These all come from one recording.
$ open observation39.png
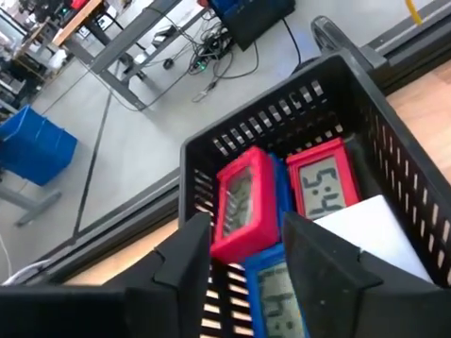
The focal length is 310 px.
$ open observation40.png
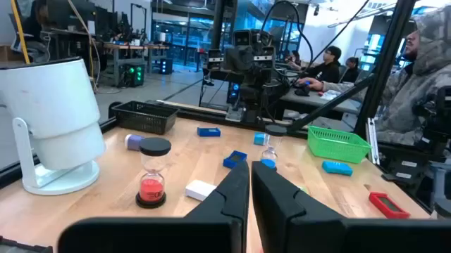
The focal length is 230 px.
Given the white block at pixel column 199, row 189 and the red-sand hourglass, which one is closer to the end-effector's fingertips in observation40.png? red-sand hourglass
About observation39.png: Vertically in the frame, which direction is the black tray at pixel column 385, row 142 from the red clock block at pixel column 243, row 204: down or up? up
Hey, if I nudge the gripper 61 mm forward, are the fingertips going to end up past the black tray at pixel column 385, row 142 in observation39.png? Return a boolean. True
